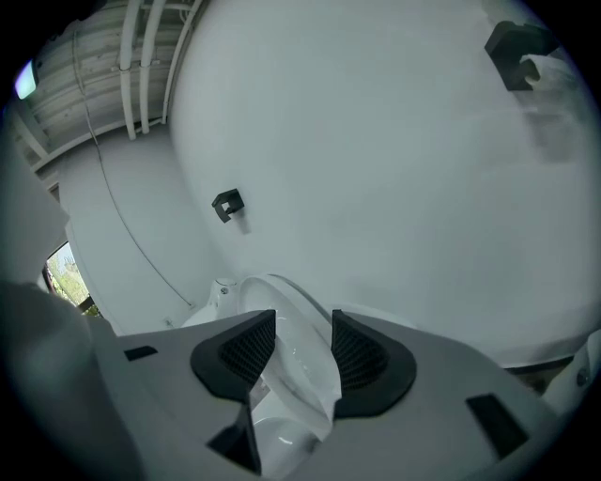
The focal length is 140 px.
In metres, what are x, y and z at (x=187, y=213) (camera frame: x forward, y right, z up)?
(1.272, -1.226, 0.305)

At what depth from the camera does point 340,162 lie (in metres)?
0.311

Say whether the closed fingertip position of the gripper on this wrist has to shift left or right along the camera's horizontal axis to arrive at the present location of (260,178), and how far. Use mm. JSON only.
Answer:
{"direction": "left", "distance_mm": 151}

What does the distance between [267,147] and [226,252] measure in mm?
1077

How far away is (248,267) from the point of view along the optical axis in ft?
3.374

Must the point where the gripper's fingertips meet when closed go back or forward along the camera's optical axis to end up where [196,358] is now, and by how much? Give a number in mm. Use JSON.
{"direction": "back", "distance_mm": 67}

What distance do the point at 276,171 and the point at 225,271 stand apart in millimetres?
1401

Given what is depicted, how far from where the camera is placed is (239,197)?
656 millimetres

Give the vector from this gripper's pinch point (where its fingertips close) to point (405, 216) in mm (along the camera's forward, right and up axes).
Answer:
(166, 239, 110)

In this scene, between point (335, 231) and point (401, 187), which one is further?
point (335, 231)

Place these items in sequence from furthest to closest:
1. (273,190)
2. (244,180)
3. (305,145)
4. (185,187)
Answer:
(185,187), (244,180), (273,190), (305,145)

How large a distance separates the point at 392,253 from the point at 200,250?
5.422ft

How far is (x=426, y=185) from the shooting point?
0.217m

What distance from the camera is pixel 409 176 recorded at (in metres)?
0.231

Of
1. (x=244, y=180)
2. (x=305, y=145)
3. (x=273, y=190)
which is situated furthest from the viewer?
(x=244, y=180)

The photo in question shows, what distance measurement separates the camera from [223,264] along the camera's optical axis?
1.460 metres

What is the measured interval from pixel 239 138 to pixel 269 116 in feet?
0.643

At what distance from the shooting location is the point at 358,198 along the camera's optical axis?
326 mm

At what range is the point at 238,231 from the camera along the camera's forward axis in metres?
0.855

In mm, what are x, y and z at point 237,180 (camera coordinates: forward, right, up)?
(617, -308, 294)

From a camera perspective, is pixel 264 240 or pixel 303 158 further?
pixel 264 240

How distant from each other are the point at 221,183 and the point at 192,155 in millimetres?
542

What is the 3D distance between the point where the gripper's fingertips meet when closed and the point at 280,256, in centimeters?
57.3

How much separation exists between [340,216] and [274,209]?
0.899 ft

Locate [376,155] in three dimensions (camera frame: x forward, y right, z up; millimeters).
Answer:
(254, 160, 185)

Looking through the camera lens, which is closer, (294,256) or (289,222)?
(289,222)

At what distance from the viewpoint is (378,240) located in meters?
0.339
